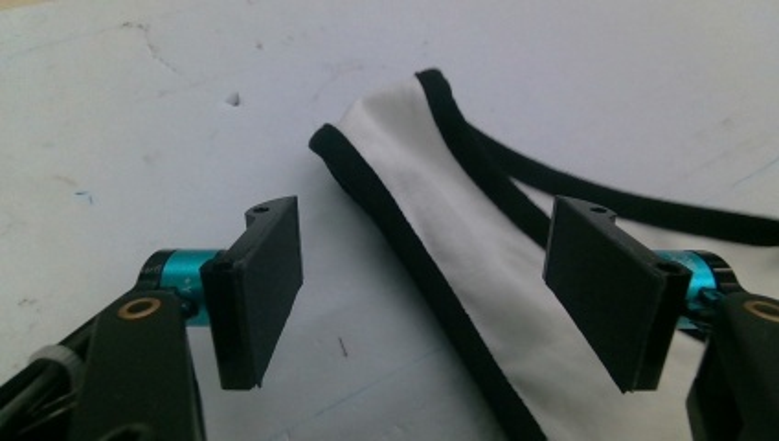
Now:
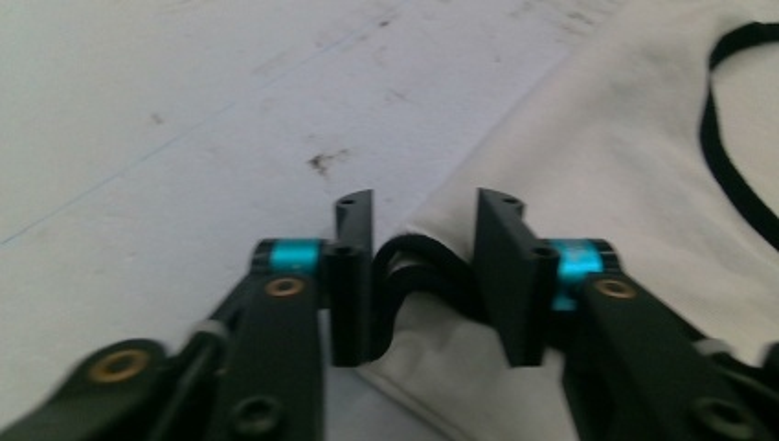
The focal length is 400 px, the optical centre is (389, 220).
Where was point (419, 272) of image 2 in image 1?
moved
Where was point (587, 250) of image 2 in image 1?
on the gripper
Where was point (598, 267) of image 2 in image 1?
on the gripper
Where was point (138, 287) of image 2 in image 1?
out of view
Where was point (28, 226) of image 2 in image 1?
out of view
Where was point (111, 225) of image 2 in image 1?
out of view
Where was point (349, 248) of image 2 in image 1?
on the gripper
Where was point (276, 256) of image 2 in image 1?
on the gripper
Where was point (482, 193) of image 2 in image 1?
on the gripper
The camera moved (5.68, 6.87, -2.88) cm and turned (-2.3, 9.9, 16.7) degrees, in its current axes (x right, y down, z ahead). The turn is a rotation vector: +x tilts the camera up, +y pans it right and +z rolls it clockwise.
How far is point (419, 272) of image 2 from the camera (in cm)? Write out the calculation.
Match in image 1: it moved, so can't triangulate
Depth ≈ 9.5 cm
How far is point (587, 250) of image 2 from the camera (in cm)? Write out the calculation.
Match in image 1: it moves with the camera, so can't triangulate
Depth ≈ 8.0 cm
